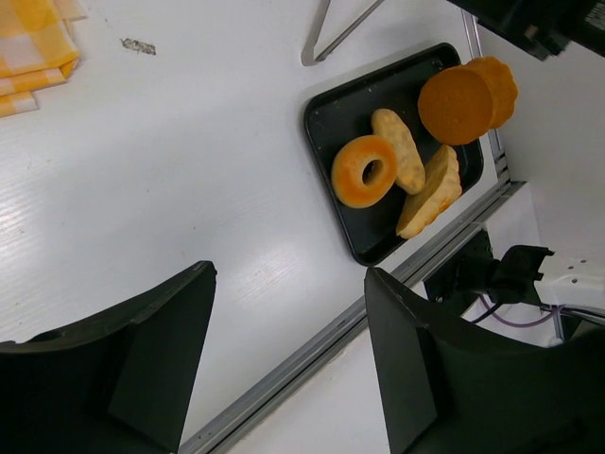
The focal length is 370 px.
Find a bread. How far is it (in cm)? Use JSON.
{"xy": [441, 191], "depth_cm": 51.8}
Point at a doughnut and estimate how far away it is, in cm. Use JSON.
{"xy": [357, 189], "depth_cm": 47.1}
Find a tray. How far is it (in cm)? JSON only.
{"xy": [337, 115], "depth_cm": 49.3}
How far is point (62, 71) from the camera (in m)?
0.314
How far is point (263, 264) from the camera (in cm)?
44.5
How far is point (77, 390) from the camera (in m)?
0.064
